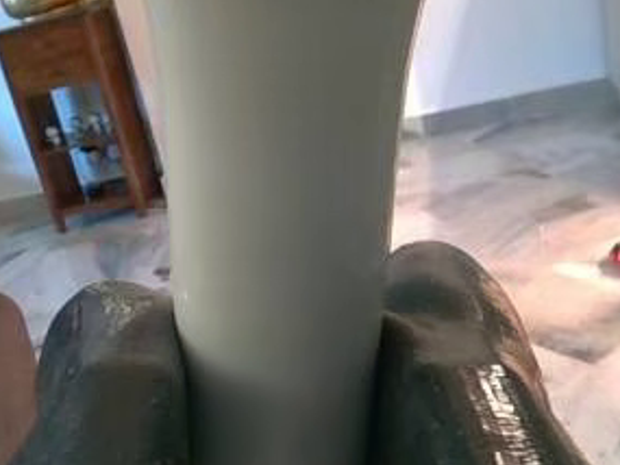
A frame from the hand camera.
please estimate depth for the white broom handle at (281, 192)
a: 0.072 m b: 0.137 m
a
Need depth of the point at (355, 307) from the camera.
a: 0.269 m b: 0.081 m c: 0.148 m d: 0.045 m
b
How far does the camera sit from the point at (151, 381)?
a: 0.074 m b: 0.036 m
a
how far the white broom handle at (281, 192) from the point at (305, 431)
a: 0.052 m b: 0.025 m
b
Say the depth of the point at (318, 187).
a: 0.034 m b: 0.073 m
b
